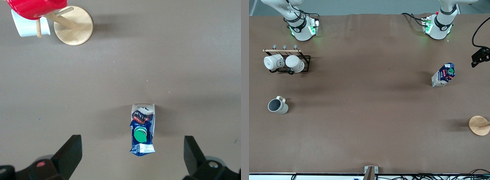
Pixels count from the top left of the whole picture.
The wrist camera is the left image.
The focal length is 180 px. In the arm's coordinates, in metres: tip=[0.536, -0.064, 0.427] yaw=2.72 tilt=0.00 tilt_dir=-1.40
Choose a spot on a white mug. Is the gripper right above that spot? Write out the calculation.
White mug: at (27, 26)
Going straight down, the gripper lands at: (141, 87)
Error right in the picture ≈ -0.256 m
Error up in the picture ≈ 0.172 m
Picture right, in the arm's axes = (cos(yaw), sin(yaw)) = (cos(2.72), sin(2.72)) = (-0.912, 0.409)
Picture up, in the arm's axes = (-sin(yaw), cos(yaw)) = (-0.409, -0.912)
Move = error right * picture right + error up * picture up = -0.256 * (-0.912, 0.409) + 0.172 * (-0.409, -0.912) = (0.163, -0.262) m
Goal = tip + move = (0.536, -0.064) + (0.163, -0.262) = (0.699, -0.326) m
Distance to move = sqrt(0.163^2 + (-0.262)^2) = 0.309 m
Lined up (within 0.02 m)? 0.309 >= 0.02, so no
